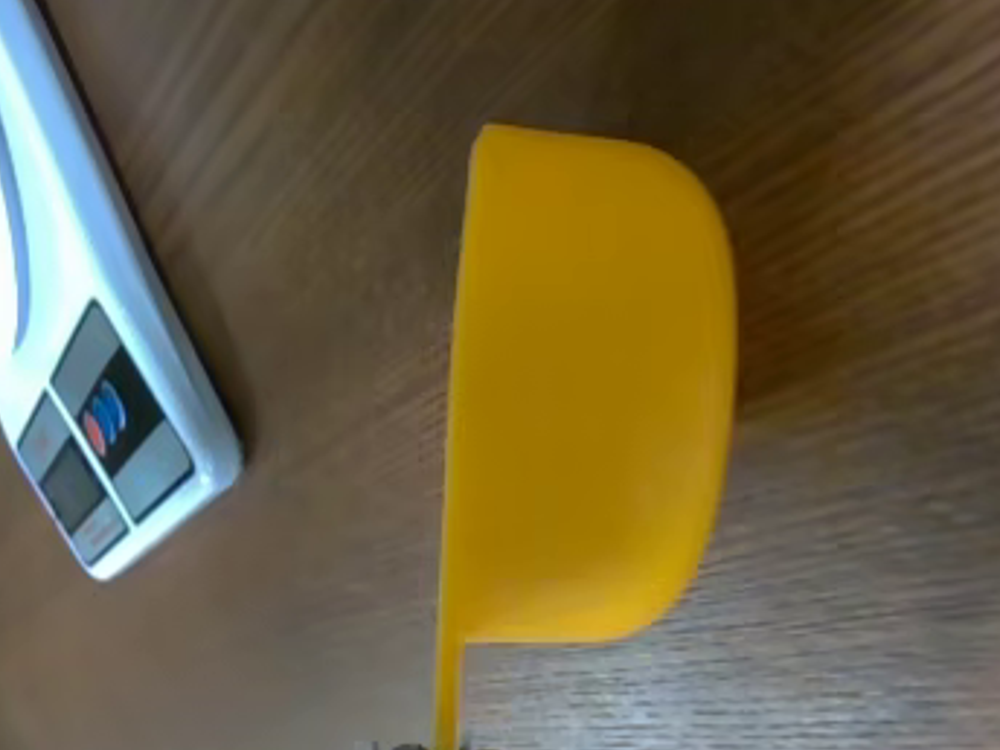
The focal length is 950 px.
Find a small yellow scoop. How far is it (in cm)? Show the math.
Pixel: (597, 289)
Opposite edges: (449, 450), (721, 467)
Apparent size = sqrt((721 - 449)^2 + (467 - 450)^2) = 273 px
Real size ≈ 3.1 cm
Distance = focal length * real size / apparent size = 950 * 3.1 / 273 = 10.8 cm
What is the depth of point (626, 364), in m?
0.103
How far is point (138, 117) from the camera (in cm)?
25.6
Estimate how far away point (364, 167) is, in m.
0.190
